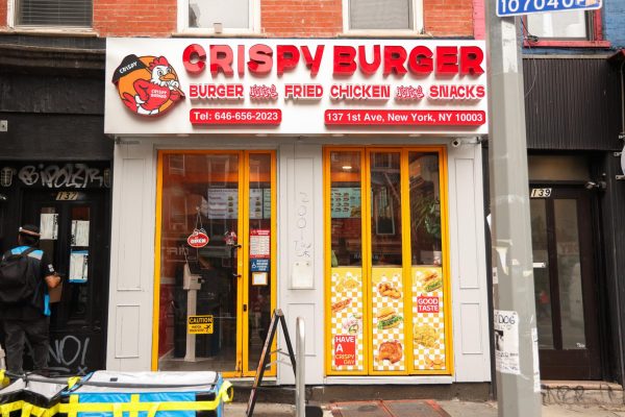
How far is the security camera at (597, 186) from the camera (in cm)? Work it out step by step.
Edge pixels: (584, 185), (606, 185)
Real size ≈ 29.4 cm
Size in pixels = 606 - 584 = 22 px
Focal length ≈ 490 px
Distance = focal length × real size / size in pixels = 490 × 29.4 / 22 = 654.8 cm
